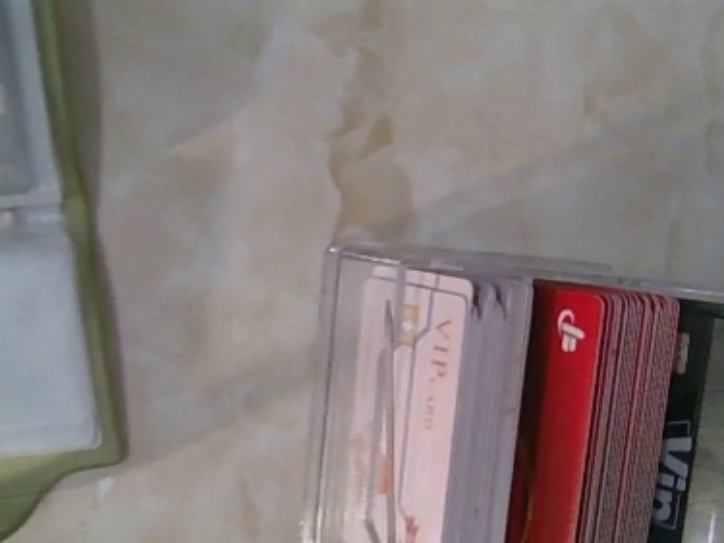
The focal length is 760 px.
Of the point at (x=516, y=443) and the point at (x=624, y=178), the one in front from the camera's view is the point at (x=516, y=443).
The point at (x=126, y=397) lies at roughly 0.240 m from the camera.
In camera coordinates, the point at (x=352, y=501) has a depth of 0.236 m.
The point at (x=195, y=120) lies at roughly 0.238 m from the camera.
